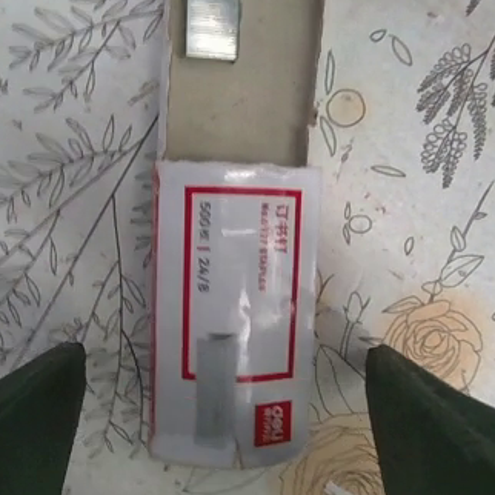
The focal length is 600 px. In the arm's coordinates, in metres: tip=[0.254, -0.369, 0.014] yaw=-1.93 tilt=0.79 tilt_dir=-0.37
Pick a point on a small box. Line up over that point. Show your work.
Small box: at (235, 223)
Spot straight below the gripper: (222, 356)
Offset right in the picture ≈ 0.003 m
Offset up in the picture ≈ 0.032 m
Picture right, in the arm's axes = (cos(yaw), sin(yaw)) = (cos(-1.93), sin(-1.93)) = (-0.352, -0.936)
Picture up, in the arm's axes = (-sin(yaw), cos(yaw)) = (0.936, -0.352)
Move = offset right · picture right + offset up · picture up = 0.003 · (-0.352, -0.936) + 0.032 · (0.936, -0.352) = (0.029, -0.014) m
Target = tip + move = (0.254, -0.369) + (0.029, -0.014) = (0.283, -0.383) m
Distance to move = √(0.029² + (-0.014)²) = 0.032 m
Lined up to begin with (within 0.02 m)? 0.032 ≥ 0.02, so no
